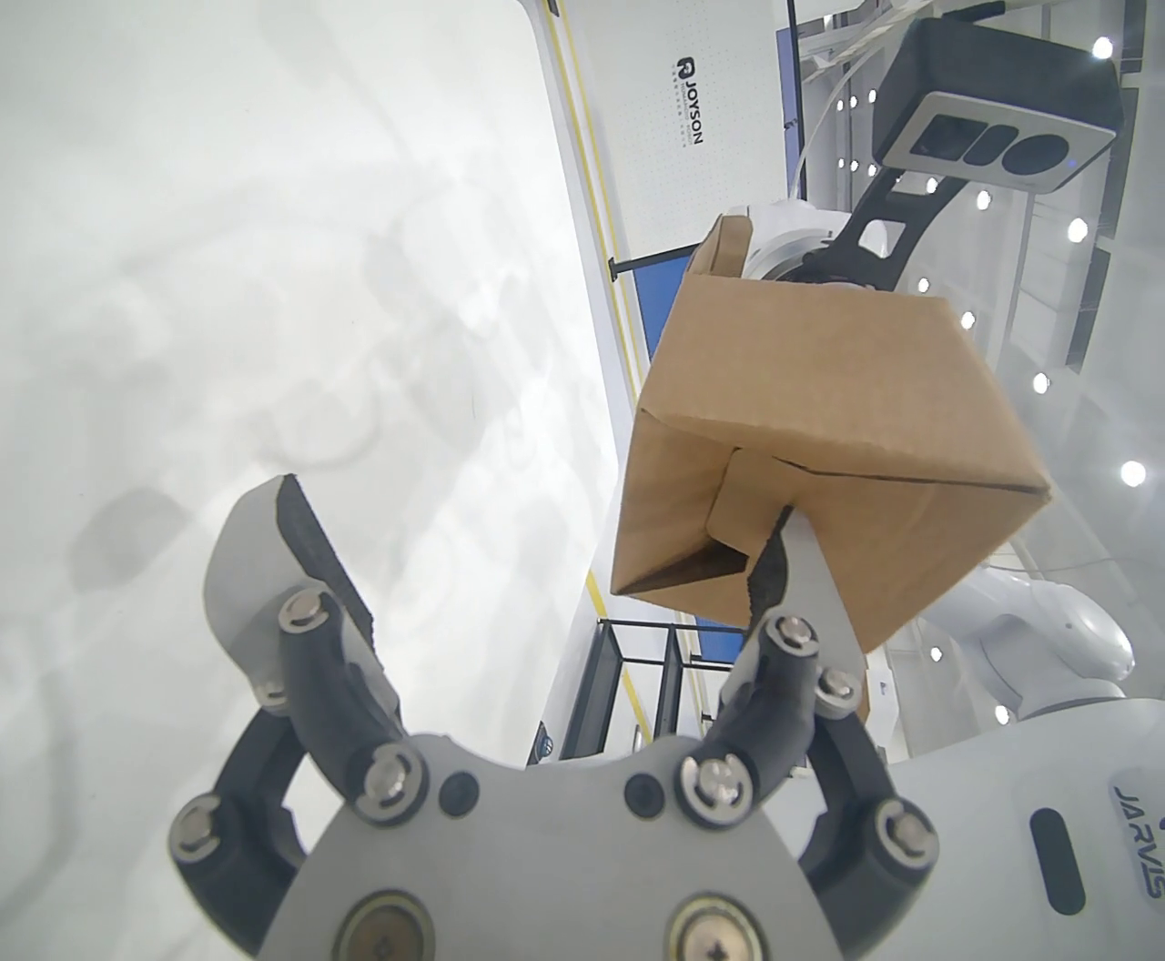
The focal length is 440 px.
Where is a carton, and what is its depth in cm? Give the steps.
Pixel: (817, 429)
Edges: (640, 398), (1018, 529)
Size in pixels = √((1018 - 640)² + (529 - 398)²) = 400 px
Real size ≈ 8.2 cm
Depth = focal length × real size / size in pixels = 440 × 8.2 / 400 = 9.0 cm
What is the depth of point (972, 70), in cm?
10.8
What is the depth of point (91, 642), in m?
0.121
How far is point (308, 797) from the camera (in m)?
0.189
